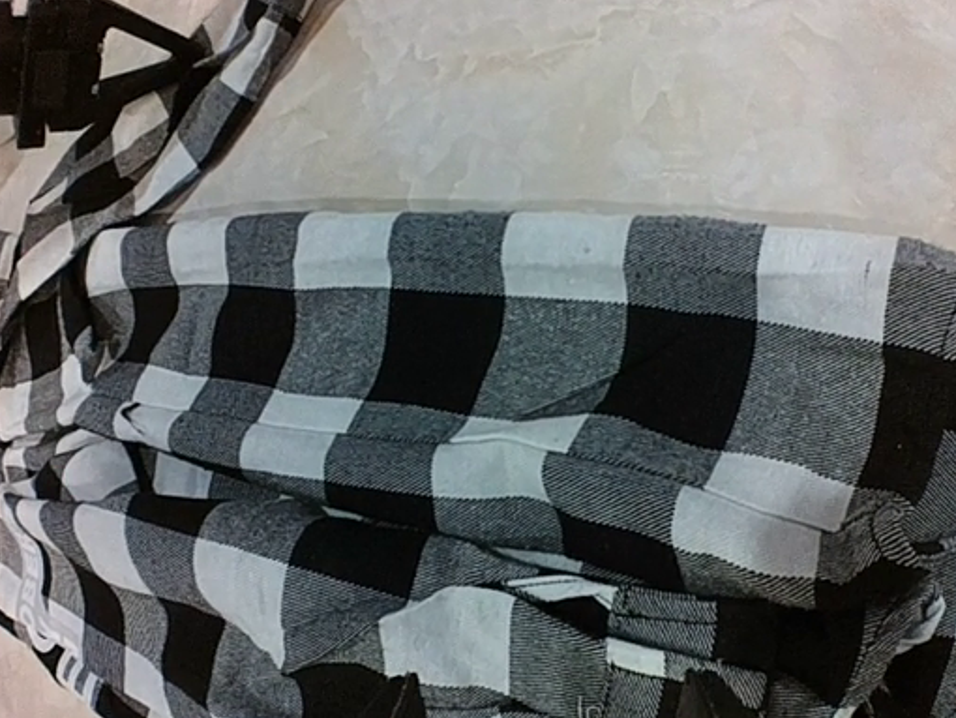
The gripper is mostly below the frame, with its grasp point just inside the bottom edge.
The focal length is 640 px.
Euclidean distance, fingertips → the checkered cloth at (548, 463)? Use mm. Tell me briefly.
85 millimeters from the fingertips.
